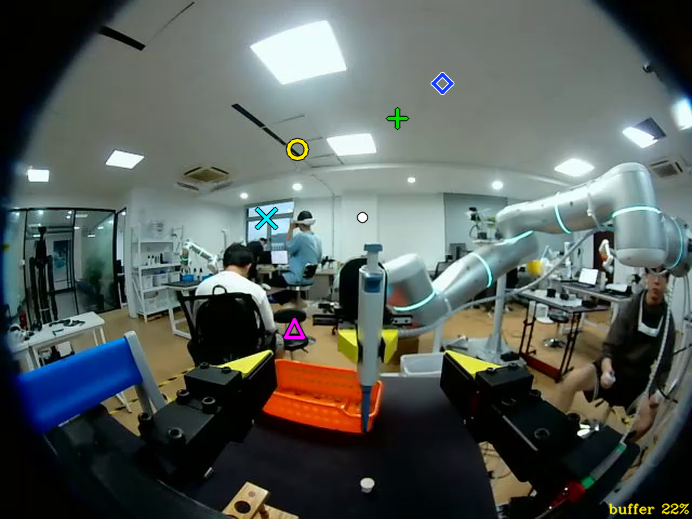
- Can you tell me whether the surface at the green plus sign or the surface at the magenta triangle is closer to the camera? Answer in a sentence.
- The surface at the green plus sign is closer.
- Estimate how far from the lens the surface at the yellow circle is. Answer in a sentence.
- The depth is 294 cm.
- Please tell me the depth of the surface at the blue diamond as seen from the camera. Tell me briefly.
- 145 cm.
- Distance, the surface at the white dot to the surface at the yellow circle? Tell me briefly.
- 245 cm or so.
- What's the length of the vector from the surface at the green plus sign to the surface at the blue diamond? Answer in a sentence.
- I get 78 cm.
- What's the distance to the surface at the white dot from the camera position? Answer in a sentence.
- The camera is 511 cm from the surface at the white dot.
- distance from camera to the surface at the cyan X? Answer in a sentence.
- It's roughly 580 cm from the lens.
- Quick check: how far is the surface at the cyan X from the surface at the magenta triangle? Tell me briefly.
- approx 382 cm
